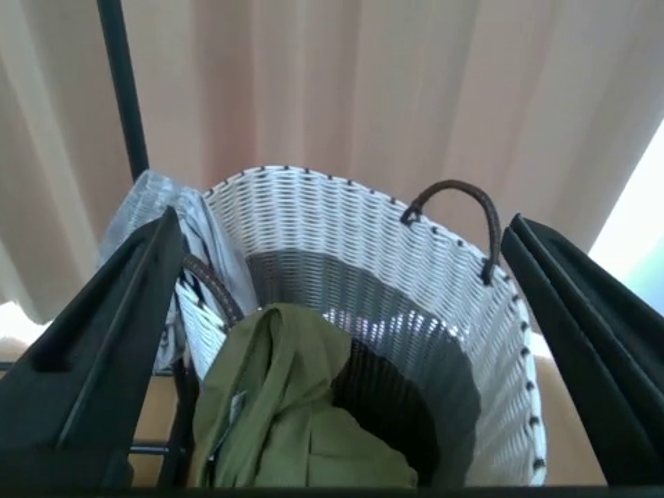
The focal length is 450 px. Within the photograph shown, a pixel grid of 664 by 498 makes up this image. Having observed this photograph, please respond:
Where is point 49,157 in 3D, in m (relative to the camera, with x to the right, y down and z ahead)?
(-0.452, -0.147, 0.698)

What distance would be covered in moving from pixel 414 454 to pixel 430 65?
0.592 meters

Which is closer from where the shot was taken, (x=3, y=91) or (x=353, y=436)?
(x=353, y=436)

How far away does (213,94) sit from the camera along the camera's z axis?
2.246 ft

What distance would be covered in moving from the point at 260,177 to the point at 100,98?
267 millimetres

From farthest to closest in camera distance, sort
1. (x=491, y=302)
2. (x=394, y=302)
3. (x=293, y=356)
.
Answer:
(x=394, y=302) → (x=491, y=302) → (x=293, y=356)

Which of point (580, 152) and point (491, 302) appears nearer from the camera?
point (491, 302)

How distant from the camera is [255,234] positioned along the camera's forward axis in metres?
0.687

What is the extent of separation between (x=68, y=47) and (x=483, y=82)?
60.3 centimetres

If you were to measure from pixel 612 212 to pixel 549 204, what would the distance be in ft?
0.351

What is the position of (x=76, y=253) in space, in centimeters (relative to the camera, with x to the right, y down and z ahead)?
(-48.5, 0.9, 83.3)

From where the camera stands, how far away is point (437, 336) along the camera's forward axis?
60.4 cm

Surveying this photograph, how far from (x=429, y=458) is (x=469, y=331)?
0.238 meters

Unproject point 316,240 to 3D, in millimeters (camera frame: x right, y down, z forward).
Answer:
(-25, -13, 690)

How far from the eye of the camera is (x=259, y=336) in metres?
0.321

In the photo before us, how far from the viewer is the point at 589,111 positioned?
71.1 centimetres

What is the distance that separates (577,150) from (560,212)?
12.0 cm

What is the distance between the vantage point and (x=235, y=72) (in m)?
0.669

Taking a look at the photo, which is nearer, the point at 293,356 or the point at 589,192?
the point at 293,356

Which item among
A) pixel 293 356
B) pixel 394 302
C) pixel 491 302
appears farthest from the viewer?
pixel 394 302

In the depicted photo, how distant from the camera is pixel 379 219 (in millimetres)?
596

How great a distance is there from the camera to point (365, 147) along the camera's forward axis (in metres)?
0.777

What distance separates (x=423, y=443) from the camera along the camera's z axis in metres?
0.669
